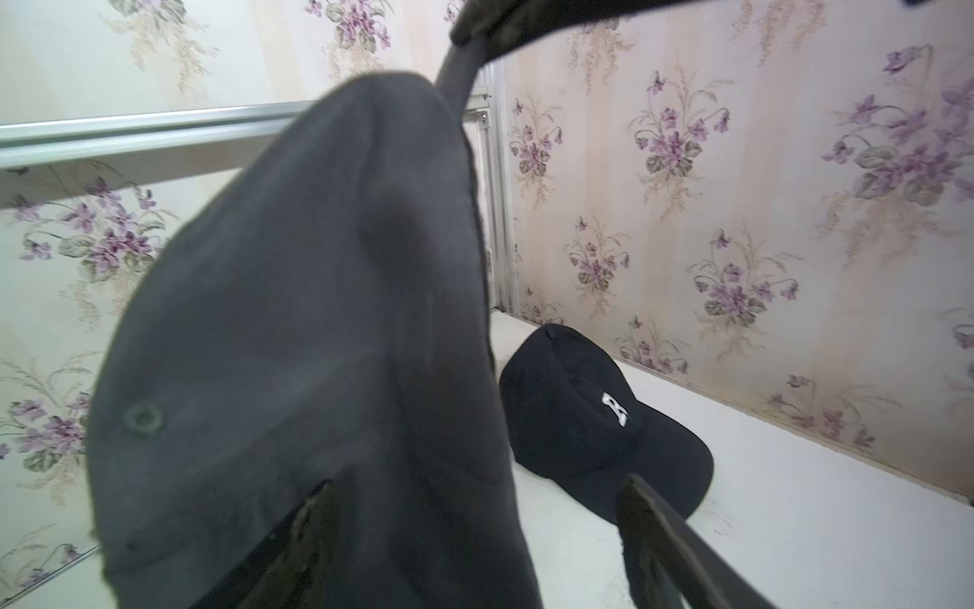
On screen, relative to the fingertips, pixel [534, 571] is lower.
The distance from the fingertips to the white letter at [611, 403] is 33.2 cm.
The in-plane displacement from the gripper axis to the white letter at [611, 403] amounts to 14.8 cm right and 18.4 cm down.
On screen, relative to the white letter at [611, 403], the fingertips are lower.
